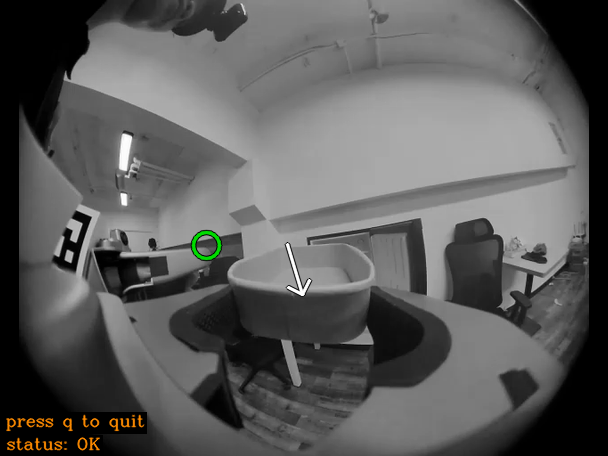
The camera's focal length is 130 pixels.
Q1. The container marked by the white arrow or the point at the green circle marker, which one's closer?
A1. The container marked by the white arrow

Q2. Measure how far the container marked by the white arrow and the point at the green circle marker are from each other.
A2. 274 centimetres

